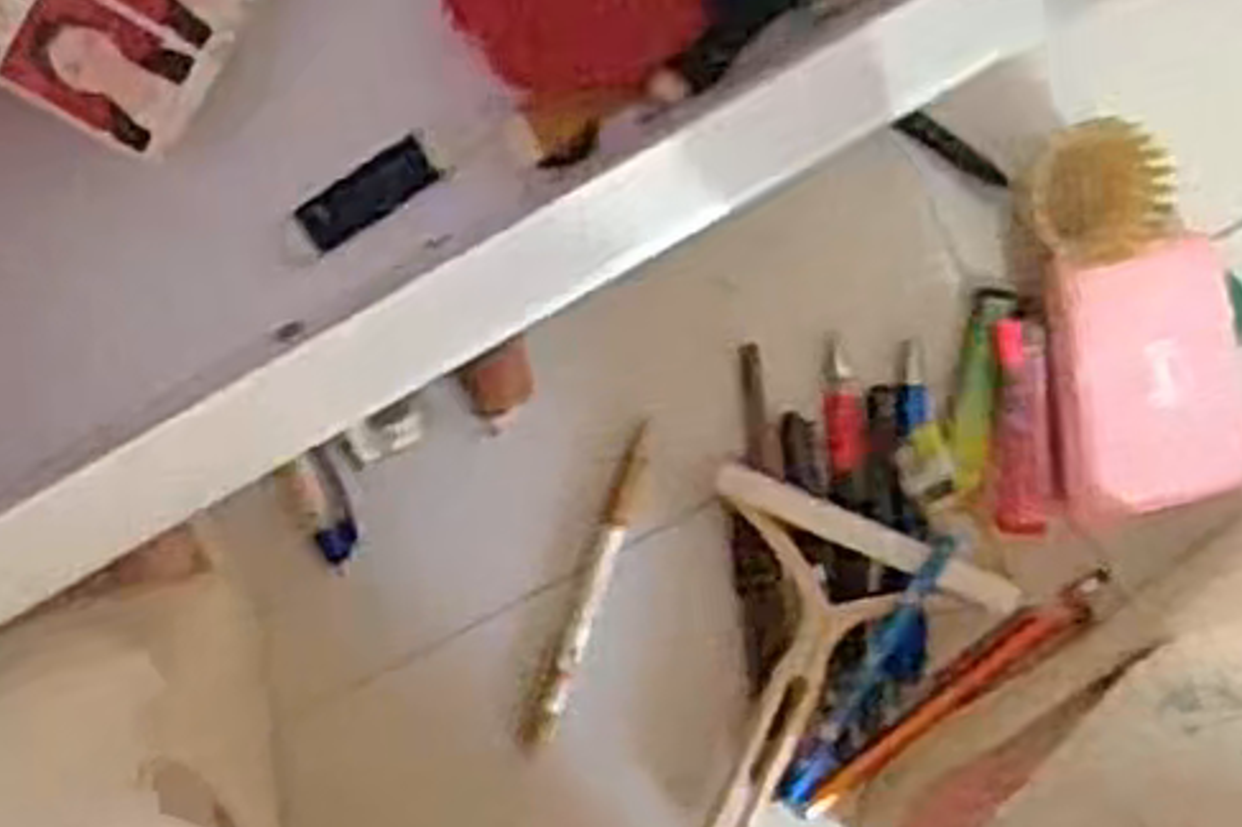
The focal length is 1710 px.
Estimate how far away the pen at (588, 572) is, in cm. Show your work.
Edge pixels: (648, 432), (527, 752)
True size across the line of sight ≈ 13.2 cm
Size in the image = √((648 - 527)² + (752 - 432)²) = 342 px
Distance from the camera = focal length · true size / size in the image = 1710 · 13.2 / 342 = 66.0 cm
